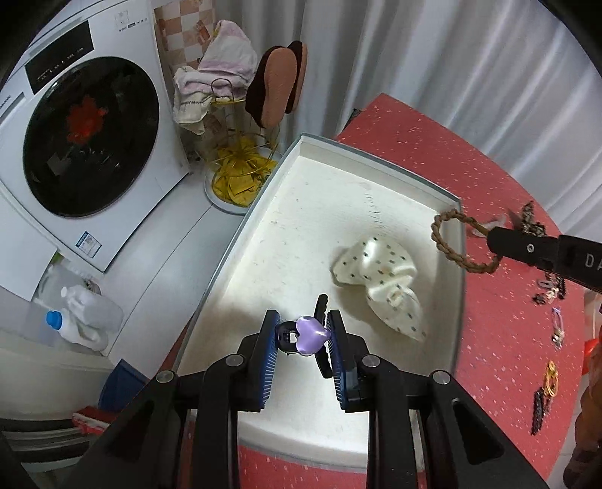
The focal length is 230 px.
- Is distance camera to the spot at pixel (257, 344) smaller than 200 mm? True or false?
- true
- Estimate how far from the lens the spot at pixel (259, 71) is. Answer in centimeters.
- The camera is 40.4 cm from the spot at pixel (259, 71).
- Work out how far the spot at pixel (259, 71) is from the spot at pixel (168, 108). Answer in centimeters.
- I'd say 41.0 cm.
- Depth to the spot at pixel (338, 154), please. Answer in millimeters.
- Its depth is about 246 mm.
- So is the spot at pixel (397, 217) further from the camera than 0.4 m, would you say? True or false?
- false
